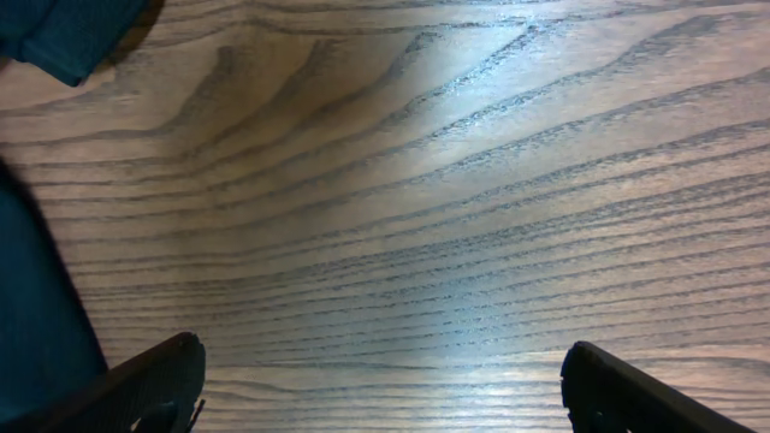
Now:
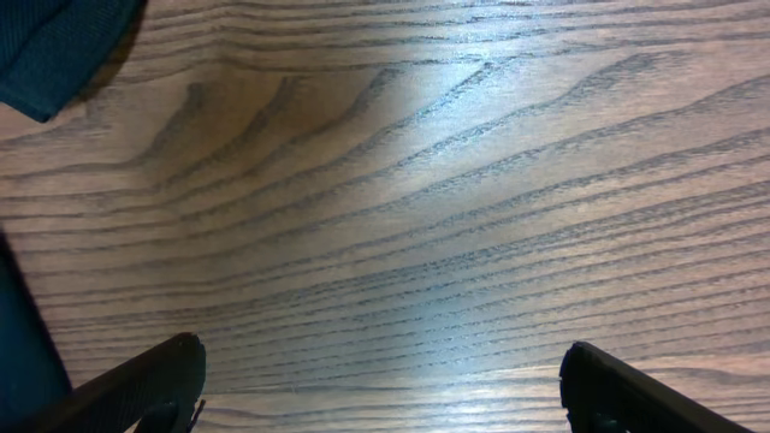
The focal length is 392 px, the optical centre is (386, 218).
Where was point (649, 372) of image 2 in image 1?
[687, 361]
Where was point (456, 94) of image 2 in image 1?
[497, 60]
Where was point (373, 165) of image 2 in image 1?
[407, 135]
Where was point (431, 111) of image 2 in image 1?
[469, 78]
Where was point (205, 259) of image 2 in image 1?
[232, 230]
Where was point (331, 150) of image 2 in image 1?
[363, 119]
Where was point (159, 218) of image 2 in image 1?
[187, 187]
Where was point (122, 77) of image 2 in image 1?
[151, 40]
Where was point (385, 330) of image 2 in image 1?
[413, 307]
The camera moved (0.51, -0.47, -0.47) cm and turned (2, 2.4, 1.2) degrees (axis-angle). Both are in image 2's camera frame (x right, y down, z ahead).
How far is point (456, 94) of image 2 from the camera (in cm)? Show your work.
Match in image 1: (497, 60)
Lens distortion: small
Without the rotation = (497, 60) rotated by (-2, -2.4, -1.2) degrees = (475, 75)
Disparity in x = 475 - 456 = 19 px
Pixels from centre = 475 - 386 = 89 px
Depth = (focal length × move right - pixels from centre × move ahead) / disparity = (392 × 0.51 - 89 × (-0.47)) / 19 = (199.92 - (-41.83)) / 19 = 241.75 / 19 = 12.7 cm
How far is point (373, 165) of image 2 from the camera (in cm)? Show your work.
Match in image 1: (407, 135)
Lens distortion: small
Without the rotation = (407, 135) rotated by (-2, -2.4, -1.2) degrees = (389, 149)
Disparity in x = 389 - 373 = 16 px
Pixels from centre = 389 - 386 = 3 px
Depth = (focal length × move right - pixels from centre × move ahead) / disparity = (392 × 0.51 - 3 × (-0.47)) / 16 = (199.92 - (-1.41)) / 16 = 201.33 / 16 = 12.6 cm
